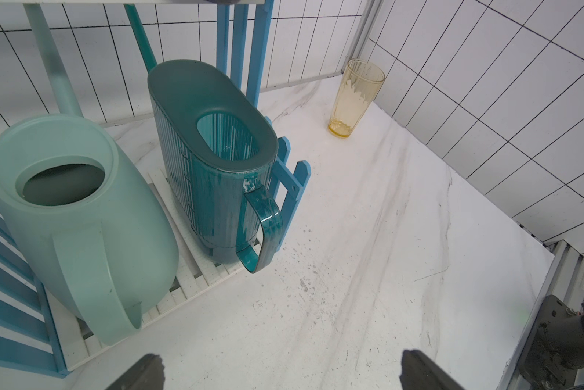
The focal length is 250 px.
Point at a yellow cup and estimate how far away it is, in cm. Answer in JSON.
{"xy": [355, 97], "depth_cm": 49.9}
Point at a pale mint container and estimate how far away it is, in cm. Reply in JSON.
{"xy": [80, 214], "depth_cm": 17.4}
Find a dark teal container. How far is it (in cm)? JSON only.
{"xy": [213, 160], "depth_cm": 19.9}
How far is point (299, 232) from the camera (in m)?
0.423
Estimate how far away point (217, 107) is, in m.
0.234
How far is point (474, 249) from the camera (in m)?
0.497
